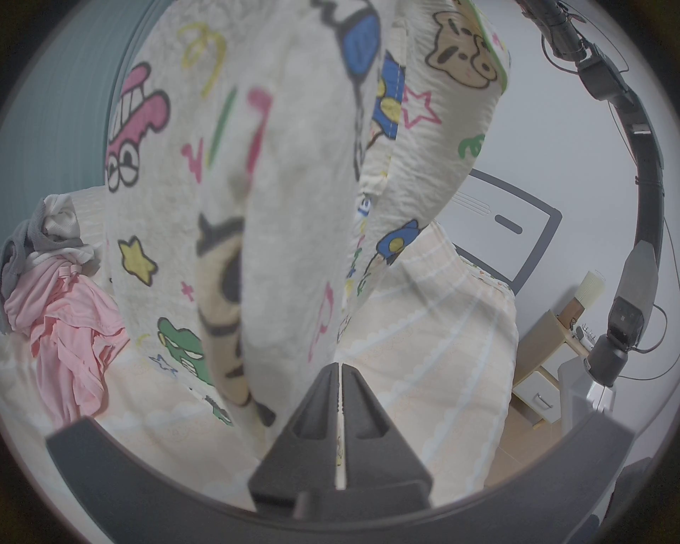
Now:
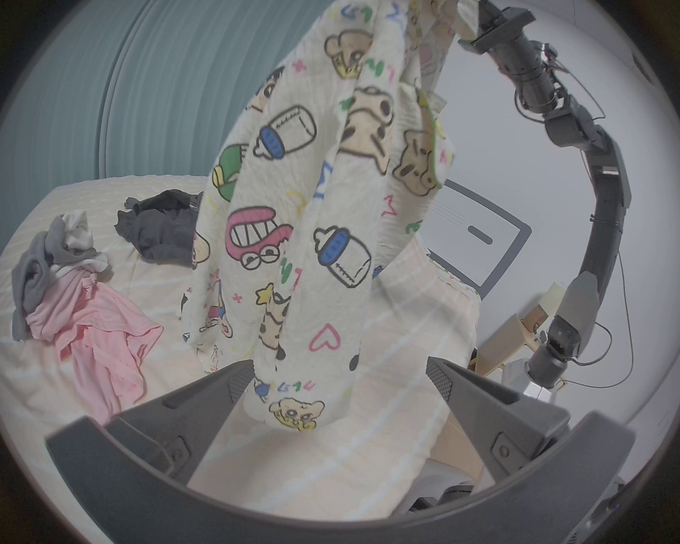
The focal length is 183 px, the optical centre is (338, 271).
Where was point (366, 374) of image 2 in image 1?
[403, 393]
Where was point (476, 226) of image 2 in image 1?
[504, 215]
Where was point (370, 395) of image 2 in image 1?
[412, 422]
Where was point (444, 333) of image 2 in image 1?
[487, 334]
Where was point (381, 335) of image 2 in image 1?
[418, 338]
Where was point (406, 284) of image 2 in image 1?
[437, 279]
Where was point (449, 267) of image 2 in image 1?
[477, 262]
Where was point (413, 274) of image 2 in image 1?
[443, 268]
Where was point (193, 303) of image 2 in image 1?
moved
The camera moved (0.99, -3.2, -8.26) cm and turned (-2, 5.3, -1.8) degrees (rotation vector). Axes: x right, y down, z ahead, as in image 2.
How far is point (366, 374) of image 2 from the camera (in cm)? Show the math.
In image 1: (403, 393)
Lens distortion: too large to triangulate
Estimated depth: about 28.8 cm
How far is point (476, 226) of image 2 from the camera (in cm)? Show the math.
In image 1: (504, 215)
Lens distortion: too large to triangulate
Estimated depth: about 83.8 cm
